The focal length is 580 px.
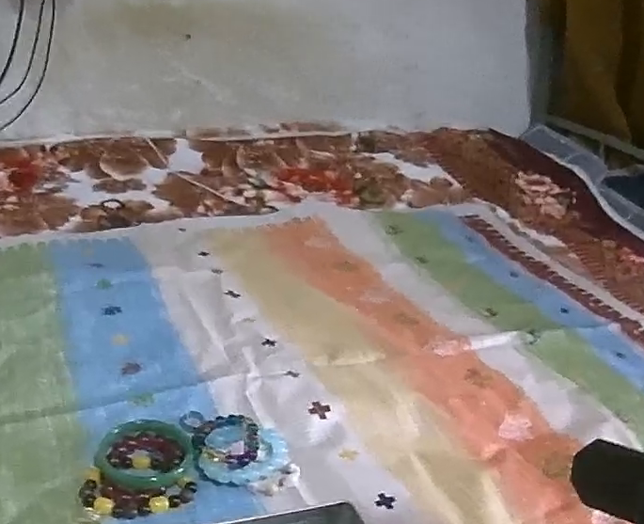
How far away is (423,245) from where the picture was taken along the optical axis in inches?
36.19

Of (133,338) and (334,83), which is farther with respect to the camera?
(334,83)

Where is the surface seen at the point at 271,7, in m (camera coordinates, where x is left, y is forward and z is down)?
(0.073, 1.105, -0.523)

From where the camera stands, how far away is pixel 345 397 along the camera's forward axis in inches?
20.31

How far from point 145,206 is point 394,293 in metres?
0.427

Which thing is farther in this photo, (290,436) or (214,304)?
(214,304)

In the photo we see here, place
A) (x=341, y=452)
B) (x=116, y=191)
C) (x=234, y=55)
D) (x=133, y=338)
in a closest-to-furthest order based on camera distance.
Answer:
(x=341, y=452)
(x=133, y=338)
(x=116, y=191)
(x=234, y=55)

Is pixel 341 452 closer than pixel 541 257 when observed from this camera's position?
Yes

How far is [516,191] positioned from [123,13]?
862 millimetres

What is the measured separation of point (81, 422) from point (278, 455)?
169 mm

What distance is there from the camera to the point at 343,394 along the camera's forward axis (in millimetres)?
519

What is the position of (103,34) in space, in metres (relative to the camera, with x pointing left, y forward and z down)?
(0.375, 0.977, -0.444)

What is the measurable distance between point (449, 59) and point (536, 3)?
0.320m

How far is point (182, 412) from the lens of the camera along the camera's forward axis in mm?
468

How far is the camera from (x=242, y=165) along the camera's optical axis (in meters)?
1.055

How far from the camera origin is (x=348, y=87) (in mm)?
1250

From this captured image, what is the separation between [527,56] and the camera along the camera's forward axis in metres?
1.429

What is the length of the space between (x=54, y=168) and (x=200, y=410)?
691mm

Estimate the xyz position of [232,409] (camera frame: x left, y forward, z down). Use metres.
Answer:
(0.075, 0.479, 0.126)

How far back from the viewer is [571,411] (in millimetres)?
555

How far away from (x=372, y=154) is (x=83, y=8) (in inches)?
24.92

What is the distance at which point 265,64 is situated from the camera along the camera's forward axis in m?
1.148

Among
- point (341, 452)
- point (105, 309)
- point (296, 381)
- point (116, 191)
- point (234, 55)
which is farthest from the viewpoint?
point (234, 55)
